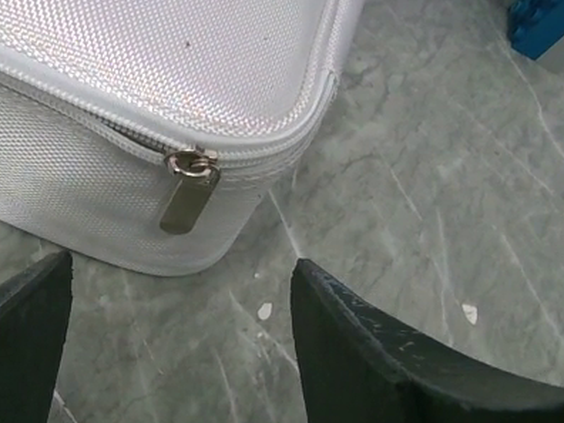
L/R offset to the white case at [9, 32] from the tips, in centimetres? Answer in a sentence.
The horizontal offset in the image from the tool tip to the white case at [9, 32] is 4.3 cm left.
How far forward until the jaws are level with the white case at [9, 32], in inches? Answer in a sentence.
In the pointing direction, the distance still to close between the jaws and the white case at [9, 32] is 1.5 in.
